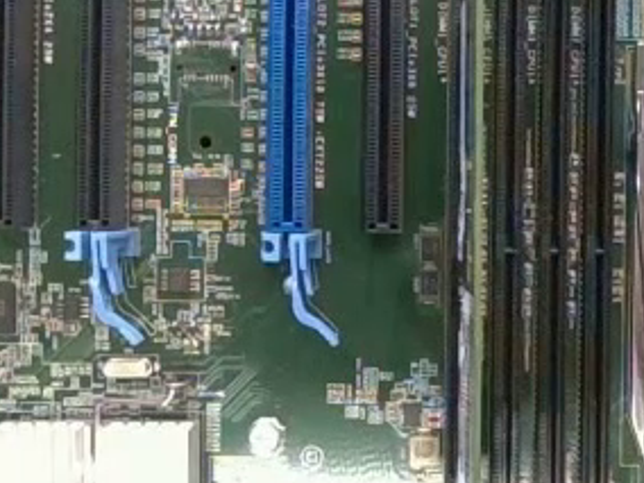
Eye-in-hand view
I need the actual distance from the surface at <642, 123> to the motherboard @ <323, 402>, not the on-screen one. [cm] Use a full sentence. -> The direct distance between the surface at <642, 123> and the motherboard @ <323, 402> works out to 9.6 centimetres.
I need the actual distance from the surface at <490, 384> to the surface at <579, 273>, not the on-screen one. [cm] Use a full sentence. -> The direct distance between the surface at <490, 384> and the surface at <579, 273> works out to 3.2 centimetres.
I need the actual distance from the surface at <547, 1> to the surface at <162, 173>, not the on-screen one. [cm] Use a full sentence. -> The direct distance between the surface at <547, 1> and the surface at <162, 173> works out to 9.5 centimetres.
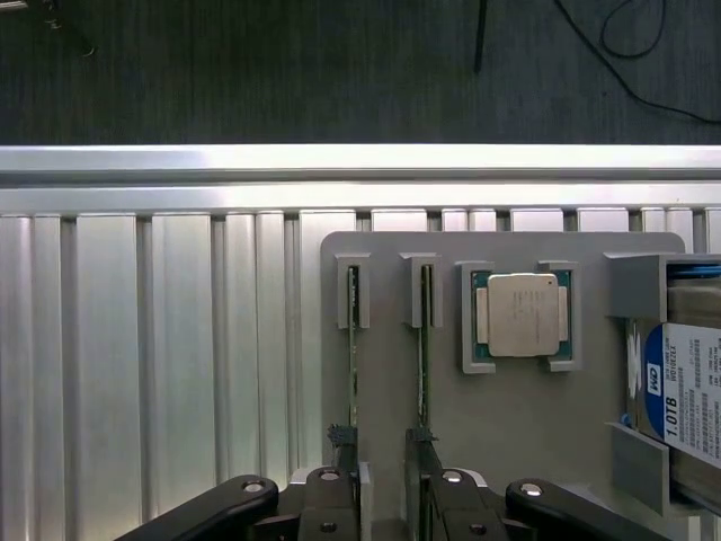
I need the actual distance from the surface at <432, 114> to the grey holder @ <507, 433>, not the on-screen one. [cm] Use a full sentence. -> The direct distance between the surface at <432, 114> and the grey holder @ <507, 433> works out to 99.6 centimetres.
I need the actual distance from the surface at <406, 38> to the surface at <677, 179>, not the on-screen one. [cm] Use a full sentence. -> The direct distance between the surface at <406, 38> and the surface at <677, 179> works out to 99.8 centimetres.
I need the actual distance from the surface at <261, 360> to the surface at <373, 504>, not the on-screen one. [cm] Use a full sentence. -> The direct distance between the surface at <261, 360> and the surface at <373, 504> works out to 9.7 centimetres.
